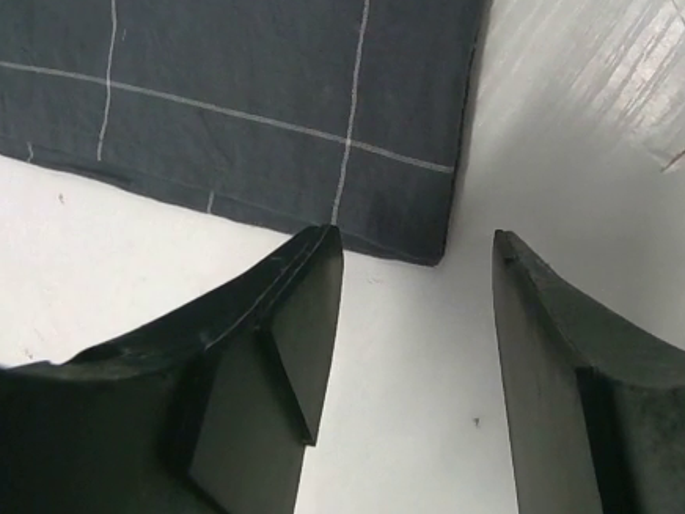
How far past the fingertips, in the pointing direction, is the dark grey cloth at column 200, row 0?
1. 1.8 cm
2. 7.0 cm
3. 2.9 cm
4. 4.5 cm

2

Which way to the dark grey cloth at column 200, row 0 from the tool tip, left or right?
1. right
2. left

2

